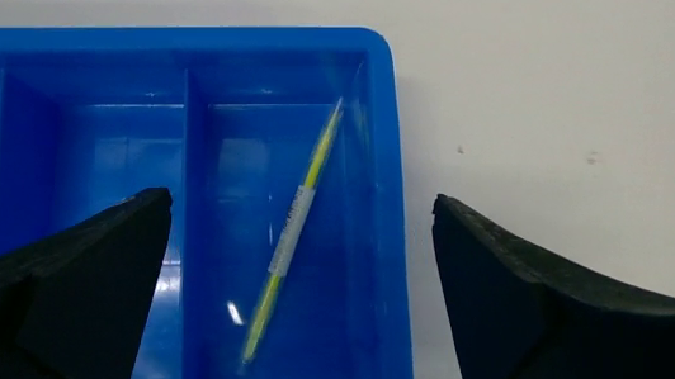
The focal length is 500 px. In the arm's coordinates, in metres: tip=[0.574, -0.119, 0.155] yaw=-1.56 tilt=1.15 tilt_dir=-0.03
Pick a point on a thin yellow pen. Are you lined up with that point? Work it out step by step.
Thin yellow pen: at (297, 214)
Spot straight below the gripper: (287, 239)
Gap right in the image ≈ 0.005 m
Gap up in the image ≈ 0.013 m
Image right, in the arm's axes = (cos(yaw), sin(yaw)) = (cos(-1.56), sin(-1.56)) = (0.011, -1.000)
Image up, in the arm's axes = (-sin(yaw), cos(yaw)) = (1.000, 0.011)
Move = gap right · image right + gap up · image up = 0.005 · (0.011, -1.000) + 0.013 · (1.000, 0.011) = (0.013, -0.005) m
Target = tip + move = (0.574, -0.119) + (0.013, -0.005) = (0.587, -0.124) m
Distance to move = √(0.013² + (-0.005)²) = 0.014 m
Lined up (within 0.02 m)? 0.014 < 0.02, so yes
